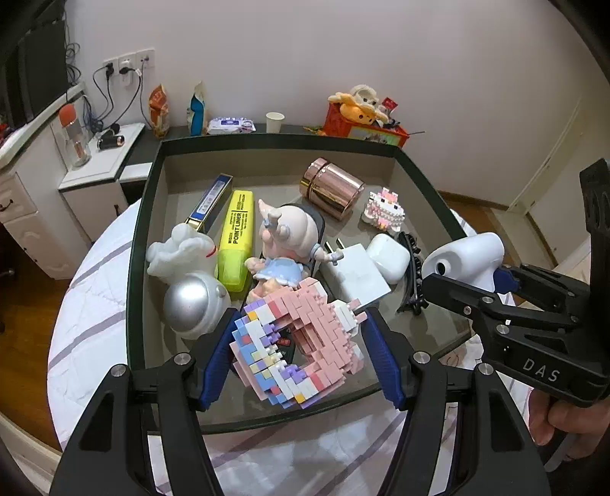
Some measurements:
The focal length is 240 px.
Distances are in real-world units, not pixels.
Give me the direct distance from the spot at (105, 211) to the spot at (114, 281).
I get 82.7 cm.
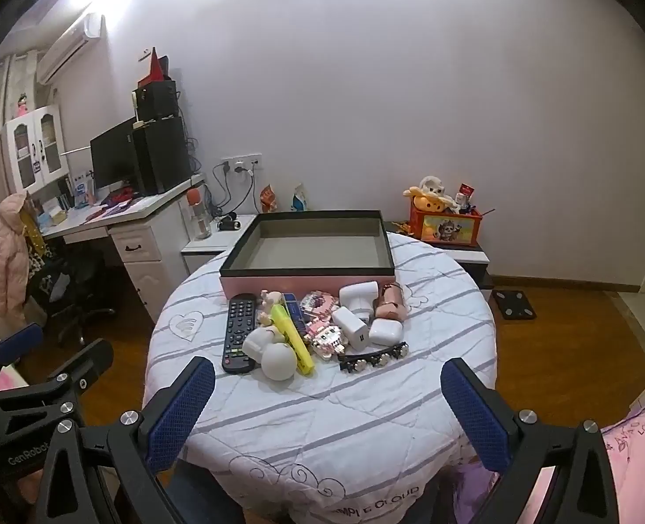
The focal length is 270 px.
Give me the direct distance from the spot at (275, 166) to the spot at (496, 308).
I get 149.1 cm.
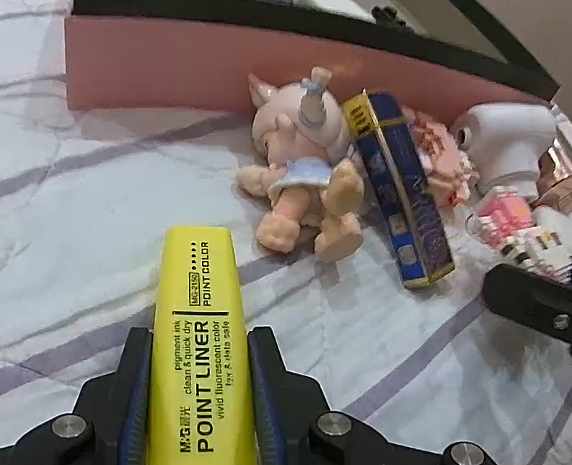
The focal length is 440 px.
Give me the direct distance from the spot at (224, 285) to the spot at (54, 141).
I get 9.5 cm.
